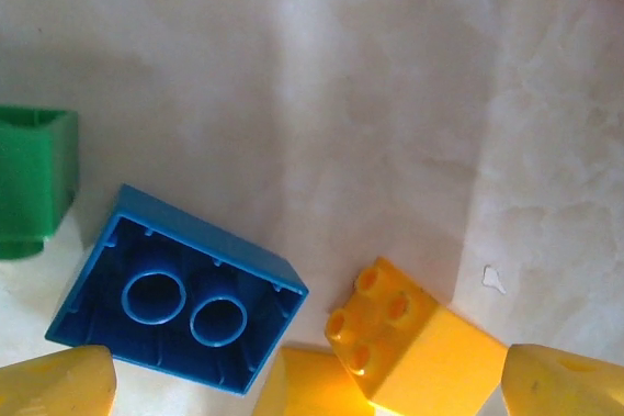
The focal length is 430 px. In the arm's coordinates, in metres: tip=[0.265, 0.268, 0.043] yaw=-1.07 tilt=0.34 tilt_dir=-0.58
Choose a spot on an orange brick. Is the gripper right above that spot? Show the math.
Orange brick: at (416, 358)
Where the gripper would land: (290, 330)
Error right in the picture ≈ 0.031 m
Error up in the picture ≈ -0.009 m
Picture right, in the arm's axes = (cos(yaw), sin(yaw)) = (cos(-1.07), sin(-1.07)) = (0.480, -0.877)
Picture up, in the arm's axes = (-sin(yaw), cos(yaw)) = (0.877, 0.480)
Move = error right · picture right + error up · picture up = 0.031 · (0.480, -0.877) + (-0.009) · (0.877, 0.480) = (0.007, -0.032) m
New position = tip + move = (0.265, 0.268) + (0.007, -0.032) = (0.272, 0.236) m
Distance to move = √(0.007² + (-0.032)²) = 0.033 m
Lined up (within 0.02 m)? 0.033 ≥ 0.02, so no
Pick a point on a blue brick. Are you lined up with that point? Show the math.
Blue brick: at (180, 303)
Where the gripper would land: (290, 330)
Error right in the picture ≈ -0.026 m
Error up in the picture ≈ 0.009 m
Picture right, in the arm's axes = (cos(yaw), sin(yaw)) = (cos(-1.07), sin(-1.07)) = (0.480, -0.877)
Picture up, in the arm's axes = (-sin(yaw), cos(yaw)) = (0.877, 0.480)
Move = error right · picture right + error up · picture up = -0.026 · (0.480, -0.877) + 0.009 · (0.877, 0.480) = (-0.005, 0.027) m
New position = tip + move = (0.265, 0.268) + (-0.005, 0.027) = (0.260, 0.295) m
Distance to move = √((-0.005)² + 0.027²) = 0.027 m
Lined up (within 0.02 m)? 0.027 ≥ 0.02, so no
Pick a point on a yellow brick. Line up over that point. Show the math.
Yellow brick: at (313, 392)
Where the gripper would land: (290, 330)
Error right in the picture ≈ 0.008 m
Error up in the picture ≈ -0.029 m
Picture right, in the arm's axes = (cos(yaw), sin(yaw)) = (cos(-1.07), sin(-1.07)) = (0.480, -0.877)
Picture up, in the arm's axes = (-sin(yaw), cos(yaw)) = (0.877, 0.480)
Move = error right · picture right + error up · picture up = 0.008 · (0.480, -0.877) + (-0.029) · (0.877, 0.480) = (-0.022, -0.021) m
New position = tip + move = (0.265, 0.268) + (-0.022, -0.021) = (0.243, 0.247) m
Distance to move = √((-0.022)² + (-0.021)²) = 0.030 m
Lined up before the move (within 0.02 m)? 0.030 ≥ 0.02, so no
